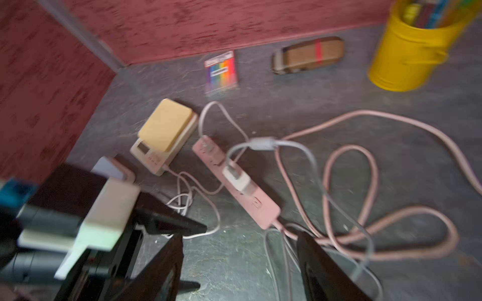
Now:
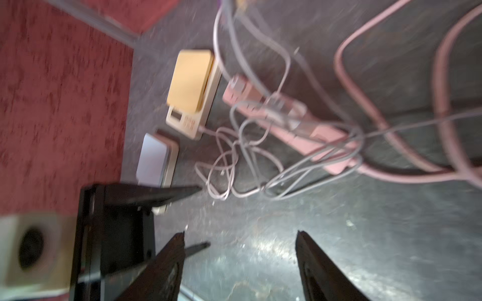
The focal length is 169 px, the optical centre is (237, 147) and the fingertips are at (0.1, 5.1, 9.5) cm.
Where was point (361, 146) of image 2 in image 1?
[282, 212]
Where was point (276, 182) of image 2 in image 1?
[220, 229]
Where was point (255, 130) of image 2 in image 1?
[212, 182]
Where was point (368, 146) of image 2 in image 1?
[286, 212]
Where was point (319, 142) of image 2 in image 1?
[255, 203]
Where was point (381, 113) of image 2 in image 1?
[295, 192]
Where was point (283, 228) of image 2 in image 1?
[217, 272]
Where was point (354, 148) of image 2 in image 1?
[278, 212]
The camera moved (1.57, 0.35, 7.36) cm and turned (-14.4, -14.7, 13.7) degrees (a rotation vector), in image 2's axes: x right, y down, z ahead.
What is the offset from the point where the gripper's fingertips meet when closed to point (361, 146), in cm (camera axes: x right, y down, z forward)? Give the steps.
Same point in image 1: (282, 212)
Lens distortion: small, but non-square pixels can throw off triangulation
Depth by eye ≈ 20.4 cm
Right of the camera = (x - centre x) · depth / focal length = (361 - 237) · 20.4 / 169 = 15.0 cm
Down from the camera = (y - centre y) · depth / focal length = (146 - 147) · 20.4 / 169 = -0.1 cm
Offset = (right, down, depth) - fingertips = (15.0, -0.1, 20.4) - (0.1, 5.1, 9.5) = (14.9, -5.2, 10.9) cm
Between the fingers? no
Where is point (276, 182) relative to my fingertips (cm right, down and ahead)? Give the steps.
Same point in image 1: (220, 229)
Lens distortion: small
Without the rotation = (220, 229) rotated by (14.4, 14.7, -13.7) degrees = (277, 179)
Shift in y = 179 - 182 = -3 px, too small to triangulate
Depth by eye ≈ 26.1 cm
Right of the camera ≈ 6.0 cm
Down from the camera ≈ 5.0 cm
Offset = (right, down, depth) - fingertips = (6.0, 5.0, 26.1) - (0.1, 5.1, 9.5) = (5.9, -0.1, 16.6) cm
Between the fingers? no
